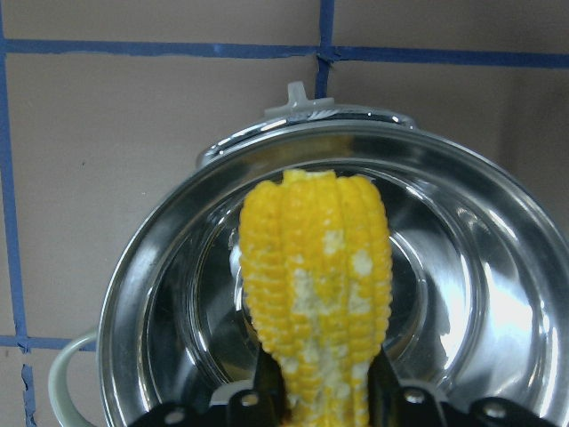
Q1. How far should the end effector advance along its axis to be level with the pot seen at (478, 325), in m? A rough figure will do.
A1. I'd say 0.10 meters.

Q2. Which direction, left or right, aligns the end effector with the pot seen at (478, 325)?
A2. Going by the photo, right.

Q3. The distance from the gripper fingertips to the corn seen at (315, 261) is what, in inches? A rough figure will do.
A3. 2 inches, roughly.

